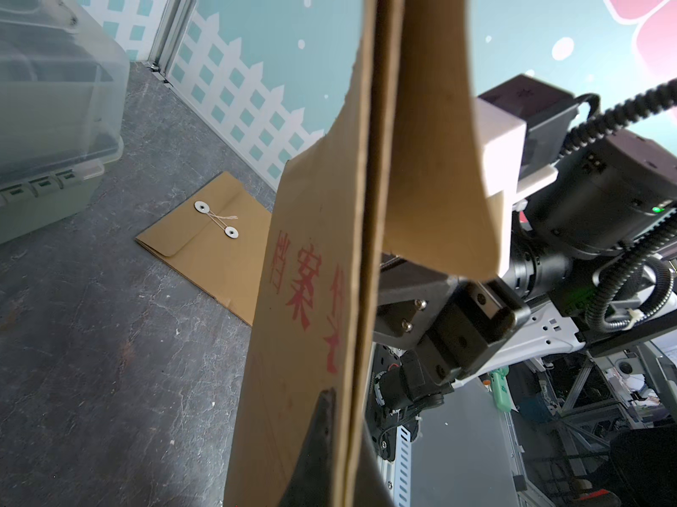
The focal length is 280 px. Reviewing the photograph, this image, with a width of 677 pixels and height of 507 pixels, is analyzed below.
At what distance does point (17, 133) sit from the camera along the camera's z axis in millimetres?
209

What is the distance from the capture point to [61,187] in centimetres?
28.9

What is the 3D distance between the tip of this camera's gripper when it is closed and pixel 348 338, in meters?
0.032

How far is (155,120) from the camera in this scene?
647 mm

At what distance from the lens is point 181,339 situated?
0.413m

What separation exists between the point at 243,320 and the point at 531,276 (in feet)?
1.407

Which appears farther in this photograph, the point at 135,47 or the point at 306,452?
the point at 135,47

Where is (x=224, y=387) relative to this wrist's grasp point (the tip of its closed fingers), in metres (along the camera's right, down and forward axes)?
(-0.165, 0.133, 0.317)

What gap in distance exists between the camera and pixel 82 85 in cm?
26.9

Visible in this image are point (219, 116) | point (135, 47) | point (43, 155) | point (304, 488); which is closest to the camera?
point (304, 488)

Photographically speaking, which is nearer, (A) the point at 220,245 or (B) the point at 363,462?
(B) the point at 363,462

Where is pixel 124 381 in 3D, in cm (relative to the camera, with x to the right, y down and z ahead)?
(-25.8, 14.4, 34.3)

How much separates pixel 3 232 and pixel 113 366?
178 millimetres

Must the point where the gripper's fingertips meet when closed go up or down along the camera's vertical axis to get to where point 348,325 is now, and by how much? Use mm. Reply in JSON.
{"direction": "up", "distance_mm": 30}

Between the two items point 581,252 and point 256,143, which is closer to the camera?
point 581,252

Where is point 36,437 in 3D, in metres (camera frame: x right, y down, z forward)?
(-0.293, 0.167, 0.276)

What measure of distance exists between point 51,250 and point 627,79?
950 millimetres

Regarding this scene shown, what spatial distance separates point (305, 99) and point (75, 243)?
51.1 cm

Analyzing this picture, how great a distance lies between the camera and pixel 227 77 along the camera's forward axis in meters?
0.670

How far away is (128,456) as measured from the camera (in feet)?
1.016

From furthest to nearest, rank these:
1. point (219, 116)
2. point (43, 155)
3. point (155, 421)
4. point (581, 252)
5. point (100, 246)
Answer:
point (219, 116), point (100, 246), point (155, 421), point (43, 155), point (581, 252)

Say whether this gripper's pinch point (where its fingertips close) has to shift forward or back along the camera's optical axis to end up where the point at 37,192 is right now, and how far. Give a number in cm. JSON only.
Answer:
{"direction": "forward", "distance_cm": 16.7}

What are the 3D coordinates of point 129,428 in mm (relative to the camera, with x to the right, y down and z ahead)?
(-236, 185, 323)

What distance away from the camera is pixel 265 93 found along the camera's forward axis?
66.9 cm

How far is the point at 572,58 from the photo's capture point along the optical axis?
0.509m

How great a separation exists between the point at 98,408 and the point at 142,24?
59.6 centimetres

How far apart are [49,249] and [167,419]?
0.843 ft
